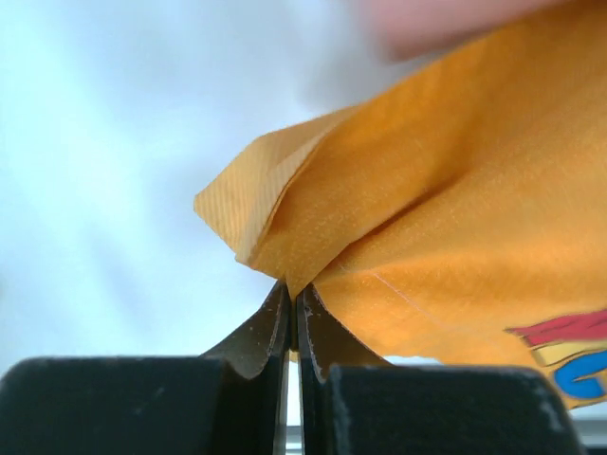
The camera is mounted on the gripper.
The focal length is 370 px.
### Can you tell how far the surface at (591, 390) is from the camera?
0.308 m

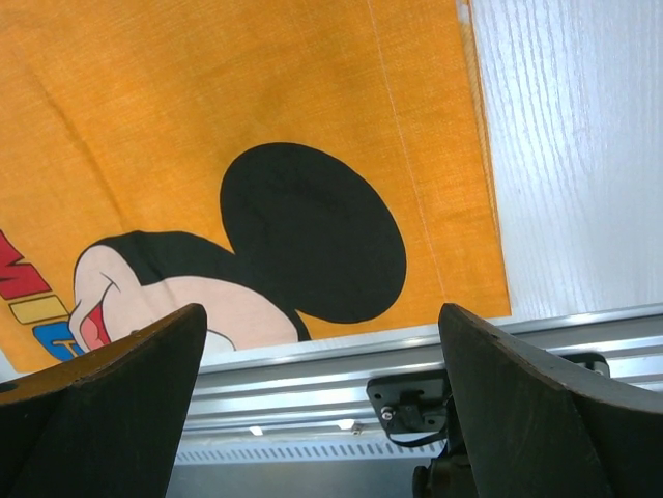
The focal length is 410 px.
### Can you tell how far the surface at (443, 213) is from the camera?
0.282 m

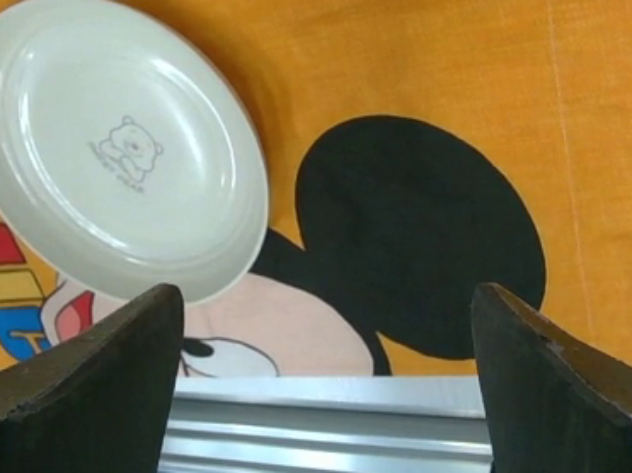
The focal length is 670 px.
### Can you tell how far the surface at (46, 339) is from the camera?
0.533 m

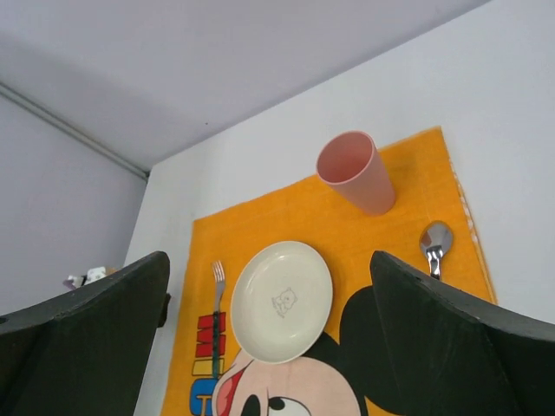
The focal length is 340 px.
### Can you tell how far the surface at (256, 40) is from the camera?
0.712 m

